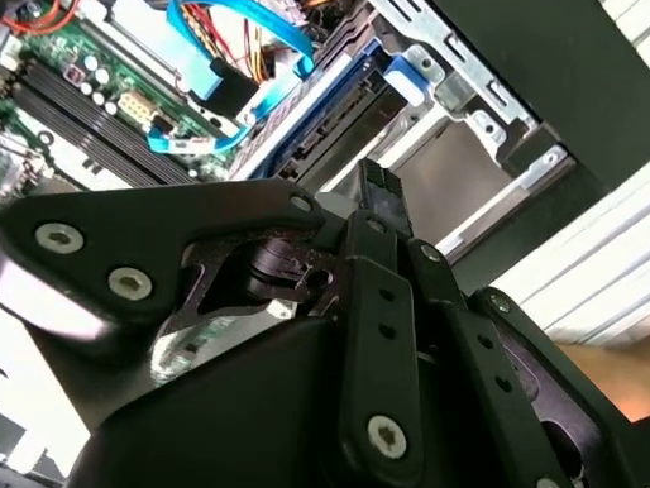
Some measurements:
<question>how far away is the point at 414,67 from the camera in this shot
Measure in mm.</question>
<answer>180 mm</answer>
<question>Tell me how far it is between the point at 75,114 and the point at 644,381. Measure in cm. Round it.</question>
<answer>49 cm</answer>
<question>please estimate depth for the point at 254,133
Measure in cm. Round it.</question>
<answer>28 cm</answer>
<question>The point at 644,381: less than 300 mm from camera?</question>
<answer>no</answer>
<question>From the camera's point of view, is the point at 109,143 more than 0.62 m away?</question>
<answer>no</answer>
